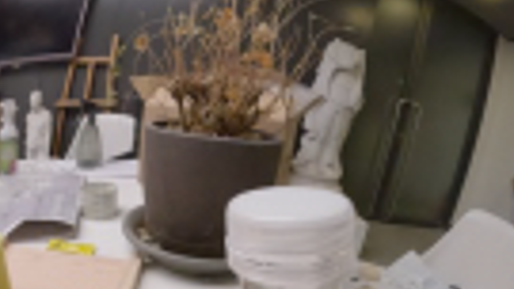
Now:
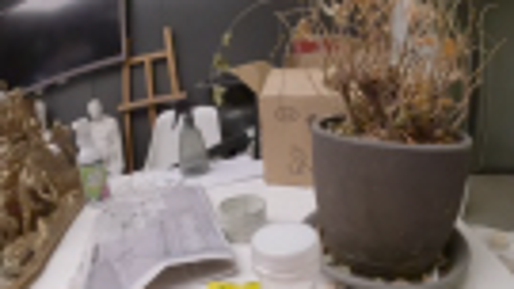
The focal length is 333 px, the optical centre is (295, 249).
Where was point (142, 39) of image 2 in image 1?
[93, 42]
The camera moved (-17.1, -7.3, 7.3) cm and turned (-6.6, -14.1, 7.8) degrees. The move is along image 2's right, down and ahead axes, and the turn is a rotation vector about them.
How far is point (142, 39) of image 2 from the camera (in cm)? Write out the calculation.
Same point in image 1: (93, 42)
Lens distortion: too large to triangulate
Estimated depth ≈ 182.7 cm
